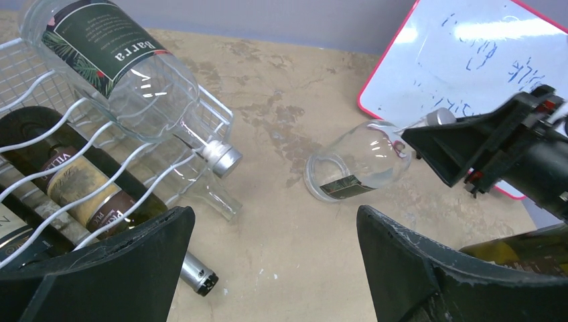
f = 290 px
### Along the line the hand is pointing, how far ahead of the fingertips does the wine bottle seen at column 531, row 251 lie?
Around 98 mm forward.

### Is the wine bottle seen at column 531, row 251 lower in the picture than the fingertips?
Yes.

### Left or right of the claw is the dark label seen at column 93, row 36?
Left.

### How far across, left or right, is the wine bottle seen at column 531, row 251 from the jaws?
352 mm right, approximately.

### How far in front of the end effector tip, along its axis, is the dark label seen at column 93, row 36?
Around 172 mm forward.

